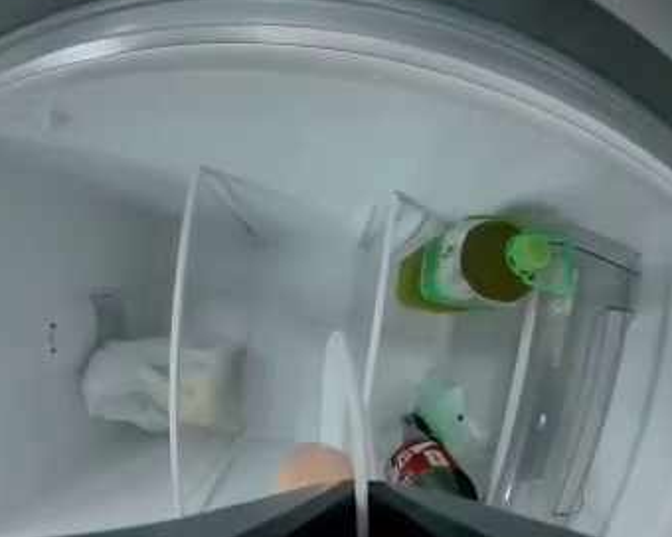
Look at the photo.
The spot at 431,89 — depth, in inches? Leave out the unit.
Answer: 6.1
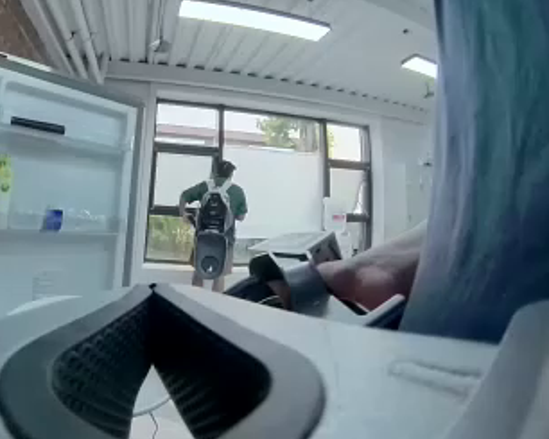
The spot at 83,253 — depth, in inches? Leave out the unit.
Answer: 22.2
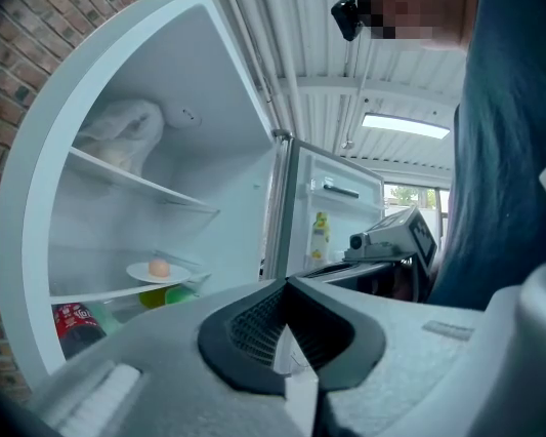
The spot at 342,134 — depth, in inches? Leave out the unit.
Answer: 84.4
